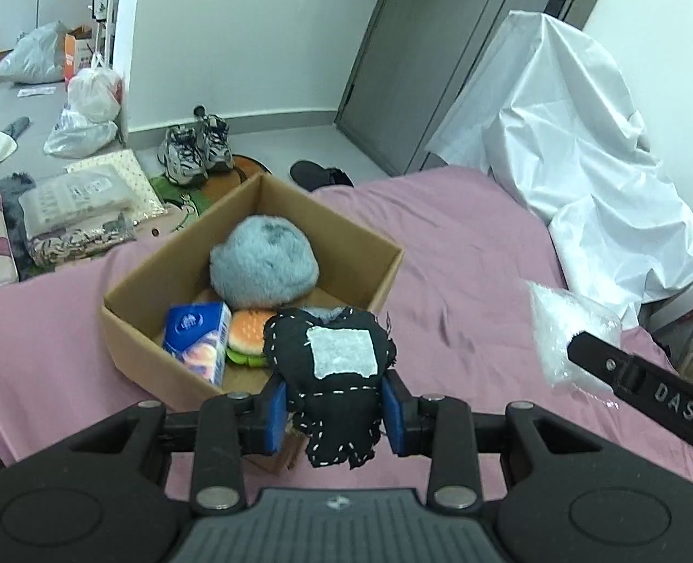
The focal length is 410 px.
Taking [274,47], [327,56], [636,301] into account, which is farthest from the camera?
[327,56]

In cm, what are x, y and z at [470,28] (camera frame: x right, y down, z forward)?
(41.4, -83.4, 110.6)

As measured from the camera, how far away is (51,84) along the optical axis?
4.253 feet

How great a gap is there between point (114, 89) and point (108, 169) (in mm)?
289

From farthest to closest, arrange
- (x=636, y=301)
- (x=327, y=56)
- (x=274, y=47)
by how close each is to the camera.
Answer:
(x=327, y=56) → (x=274, y=47) → (x=636, y=301)

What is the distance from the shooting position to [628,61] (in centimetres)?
77.3

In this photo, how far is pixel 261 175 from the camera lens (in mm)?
362

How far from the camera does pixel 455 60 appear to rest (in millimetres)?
1196

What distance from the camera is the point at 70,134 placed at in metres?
1.007

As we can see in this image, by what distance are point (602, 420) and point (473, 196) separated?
0.409 m

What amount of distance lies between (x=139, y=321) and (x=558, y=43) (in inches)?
34.09

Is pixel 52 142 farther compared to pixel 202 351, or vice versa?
pixel 52 142

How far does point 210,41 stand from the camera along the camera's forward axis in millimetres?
1085

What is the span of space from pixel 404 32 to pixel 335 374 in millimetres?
1536

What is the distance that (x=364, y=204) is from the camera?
0.532 metres

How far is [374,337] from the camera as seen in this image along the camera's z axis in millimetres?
143

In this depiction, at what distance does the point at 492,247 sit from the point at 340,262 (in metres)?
0.287

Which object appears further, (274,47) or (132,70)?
(274,47)

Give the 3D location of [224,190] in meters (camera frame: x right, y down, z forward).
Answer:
(-0.370, -0.277, 1.177)

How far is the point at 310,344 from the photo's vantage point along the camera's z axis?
0.453ft

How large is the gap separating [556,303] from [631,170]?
2.371 ft

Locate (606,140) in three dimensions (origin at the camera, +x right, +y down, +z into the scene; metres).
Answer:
(0.584, -0.315, 0.733)
